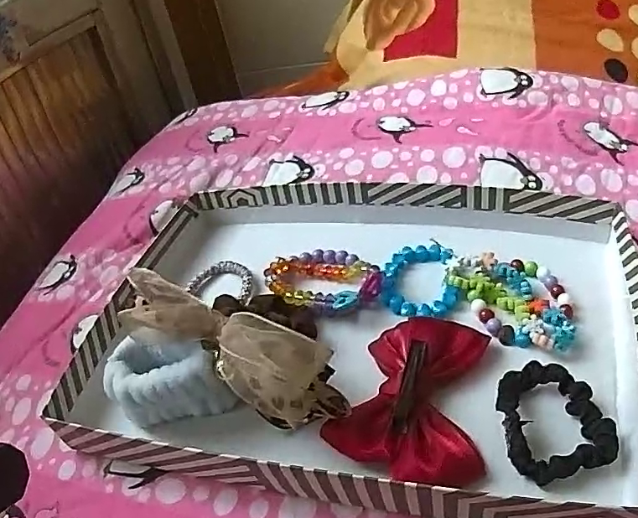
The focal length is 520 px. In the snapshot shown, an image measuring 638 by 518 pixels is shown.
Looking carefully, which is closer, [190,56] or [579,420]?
[579,420]

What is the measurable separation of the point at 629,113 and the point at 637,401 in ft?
1.076

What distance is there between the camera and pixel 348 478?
19.8 centimetres

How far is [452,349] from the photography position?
0.270m

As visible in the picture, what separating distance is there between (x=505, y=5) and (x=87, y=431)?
0.583 meters

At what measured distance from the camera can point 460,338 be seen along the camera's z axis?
27.4cm

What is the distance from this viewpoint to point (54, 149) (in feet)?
2.054

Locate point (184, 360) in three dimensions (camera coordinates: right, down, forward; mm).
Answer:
(-70, 50, 259)

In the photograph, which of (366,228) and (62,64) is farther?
(62,64)

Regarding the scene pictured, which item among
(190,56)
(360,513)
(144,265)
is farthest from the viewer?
(190,56)

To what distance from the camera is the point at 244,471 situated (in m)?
0.223

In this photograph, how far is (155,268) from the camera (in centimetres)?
38.2

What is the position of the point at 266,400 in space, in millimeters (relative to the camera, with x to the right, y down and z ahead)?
(-25, 66, 237)

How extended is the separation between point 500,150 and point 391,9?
0.925 feet

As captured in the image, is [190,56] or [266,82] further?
[266,82]

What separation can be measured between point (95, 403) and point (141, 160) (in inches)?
13.52

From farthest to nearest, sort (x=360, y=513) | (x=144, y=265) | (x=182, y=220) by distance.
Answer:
(x=182, y=220)
(x=144, y=265)
(x=360, y=513)

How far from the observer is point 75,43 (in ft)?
2.048

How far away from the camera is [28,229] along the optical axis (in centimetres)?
59.5

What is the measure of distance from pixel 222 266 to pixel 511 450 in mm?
247

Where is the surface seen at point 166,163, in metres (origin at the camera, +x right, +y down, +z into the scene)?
(-0.163, -0.110, 0.541)

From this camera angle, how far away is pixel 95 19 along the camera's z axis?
0.645 metres

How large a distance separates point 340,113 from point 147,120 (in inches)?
15.19
